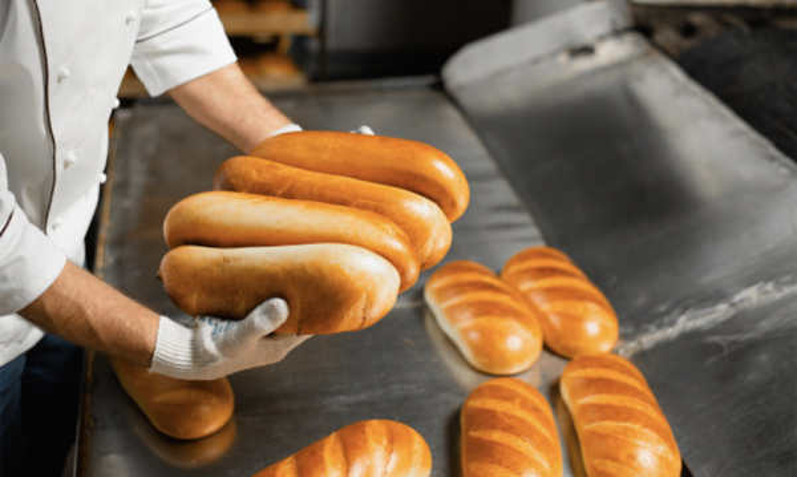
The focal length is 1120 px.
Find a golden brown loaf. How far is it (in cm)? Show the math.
Pixel: (286, 226)
Edge pixels: (169, 213), (411, 242)
Size in pixels = sqrt((411 - 169)**2 + (242 - 213)**2) = 244 px
True size ~ 24.8 cm
Depth = focal length * true size / size in pixels = 1120 * 24.8 / 244 = 113.8 cm
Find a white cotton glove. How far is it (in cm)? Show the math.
Pixel: (222, 343)
Edge pixels: (153, 358), (308, 336)
Size in pixels = sqrt((308 - 153)**2 + (358 - 336)**2) = 157 px
True size ~ 16.6 cm
Depth = focal length * true size / size in pixels = 1120 * 16.6 / 157 = 118.4 cm
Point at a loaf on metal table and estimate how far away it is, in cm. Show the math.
Pixel: (485, 318)
Edge pixels: (436, 271), (531, 364)
Size in pixels = sqrt((531 - 436)**2 + (364 - 271)**2) = 133 px
True size ~ 17.2 cm
Depth = focal length * true size / size in pixels = 1120 * 17.2 / 133 = 144.8 cm
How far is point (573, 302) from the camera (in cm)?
146.1
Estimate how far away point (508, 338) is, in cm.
139.8
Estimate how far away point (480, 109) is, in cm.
197.0
